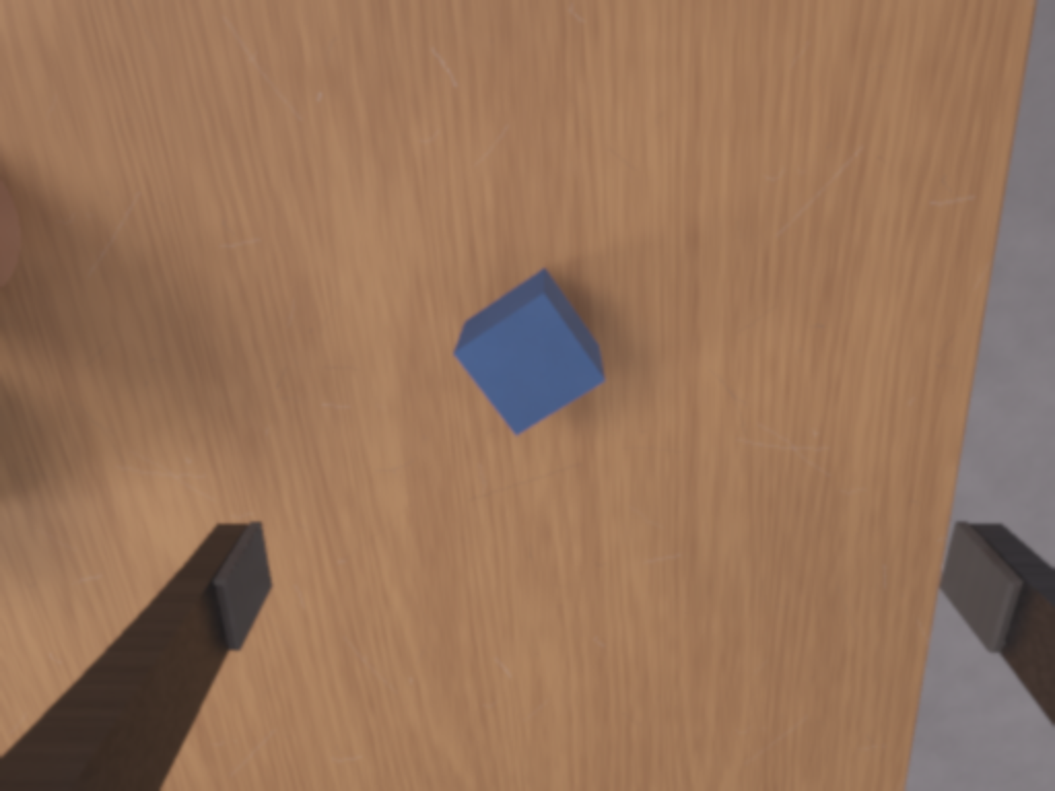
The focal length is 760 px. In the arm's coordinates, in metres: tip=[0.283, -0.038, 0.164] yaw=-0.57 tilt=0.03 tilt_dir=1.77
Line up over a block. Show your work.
Block: pixel (530, 353)
Spot straight below the gripper: (585, 377)
Gap right in the picture ≈ -0.013 m
Gap up in the picture ≈ 0.007 m
Picture right, in the arm's axes = (cos(yaw), sin(yaw)) = (cos(-0.57), sin(-0.57)) = (0.842, -0.540)
Picture up, in the arm's axes = (-sin(yaw), cos(yaw)) = (0.540, 0.842)
Move = gap right × picture right + gap up × picture up = -0.013 × (0.842, -0.540) + 0.007 × (0.540, 0.842) = (-0.007, 0.013) m
Goal = tip + move = (0.283, -0.038) + (-0.007, 0.013) = (0.276, -0.025) m
Distance to move = √((-0.007)² + 0.013²) = 0.015 m
Lined up to begin with (within 0.02 m)? 0.015 < 0.02, so yes
